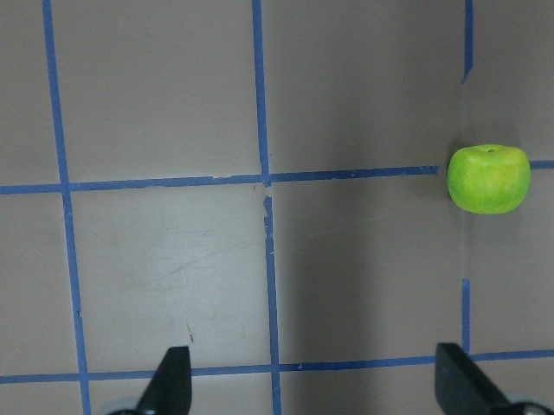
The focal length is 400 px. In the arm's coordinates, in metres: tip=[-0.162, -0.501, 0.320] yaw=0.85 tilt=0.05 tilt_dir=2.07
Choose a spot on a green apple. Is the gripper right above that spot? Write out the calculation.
Green apple: at (489, 175)
Spot straight below the gripper: (287, 239)
Gap right in the image ≈ 0.205 m
Gap up in the image ≈ 0.072 m
Image right, in the arm's axes = (cos(yaw), sin(yaw)) = (cos(0.85), sin(0.85)) = (0.660, 0.751)
Image up, in the arm's axes = (-sin(yaw), cos(yaw)) = (-0.751, 0.660)
Move = gap right · image right + gap up · image up = 0.205 · (0.660, 0.751) + 0.072 · (-0.751, 0.660) = (0.081, 0.201) m
New position = tip + move = (-0.162, -0.501) + (0.081, 0.201) = (-0.081, -0.300) m
Length of the move = √(0.081² + 0.201²) = 0.217 m
Lined up (within 0.02 m)? 0.217 ≥ 0.02, so no
